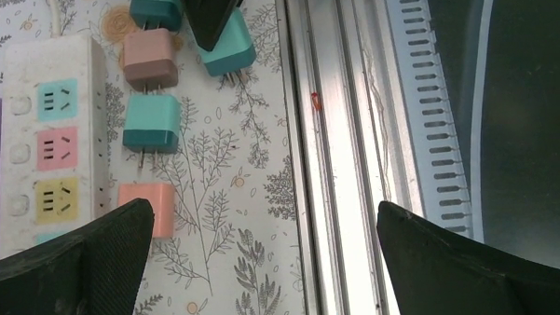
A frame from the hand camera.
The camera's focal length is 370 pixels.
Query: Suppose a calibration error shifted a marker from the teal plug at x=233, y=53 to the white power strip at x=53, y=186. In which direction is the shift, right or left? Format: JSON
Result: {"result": "left"}
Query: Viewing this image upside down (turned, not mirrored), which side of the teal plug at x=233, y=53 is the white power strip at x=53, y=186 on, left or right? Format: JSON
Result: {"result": "right"}
